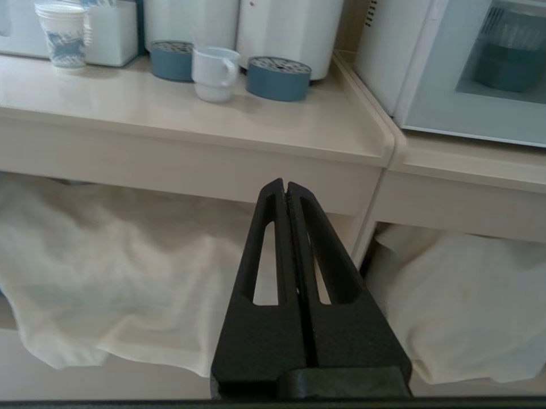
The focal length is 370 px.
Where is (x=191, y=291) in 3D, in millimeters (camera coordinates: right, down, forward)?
(-167, 178, 755)

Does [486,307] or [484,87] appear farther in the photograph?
[486,307]

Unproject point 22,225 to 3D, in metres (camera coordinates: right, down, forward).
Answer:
(-0.528, 0.044, 0.752)

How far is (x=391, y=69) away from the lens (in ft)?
2.177

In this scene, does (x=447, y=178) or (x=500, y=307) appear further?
(x=500, y=307)

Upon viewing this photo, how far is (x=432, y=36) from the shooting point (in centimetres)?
53.3

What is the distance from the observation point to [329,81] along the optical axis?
0.835 metres

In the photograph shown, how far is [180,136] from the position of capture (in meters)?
0.499

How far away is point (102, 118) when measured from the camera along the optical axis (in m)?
0.489

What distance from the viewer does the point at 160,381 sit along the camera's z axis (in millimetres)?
822

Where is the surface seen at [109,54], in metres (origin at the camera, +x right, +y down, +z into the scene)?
(-0.306, -0.282, 0.679)

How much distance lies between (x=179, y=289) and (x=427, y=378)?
22.02 inches

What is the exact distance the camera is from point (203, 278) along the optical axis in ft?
2.462

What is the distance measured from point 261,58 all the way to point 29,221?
0.589m

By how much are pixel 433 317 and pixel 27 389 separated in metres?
0.957

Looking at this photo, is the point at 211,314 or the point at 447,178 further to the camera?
the point at 211,314

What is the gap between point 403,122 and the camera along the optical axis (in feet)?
1.949

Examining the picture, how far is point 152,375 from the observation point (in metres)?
0.808

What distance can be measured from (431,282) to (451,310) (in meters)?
0.095

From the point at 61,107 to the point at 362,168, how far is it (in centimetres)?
42.7

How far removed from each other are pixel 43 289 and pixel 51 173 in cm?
35.1
